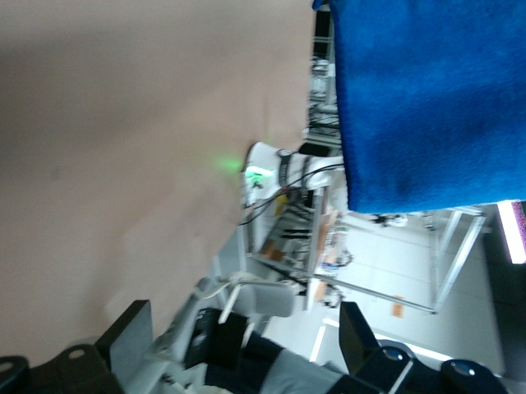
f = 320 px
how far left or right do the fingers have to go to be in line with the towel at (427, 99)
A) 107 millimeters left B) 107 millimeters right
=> B) 107 millimeters right
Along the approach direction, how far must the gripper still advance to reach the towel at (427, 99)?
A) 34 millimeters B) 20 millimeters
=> A) 34 millimeters
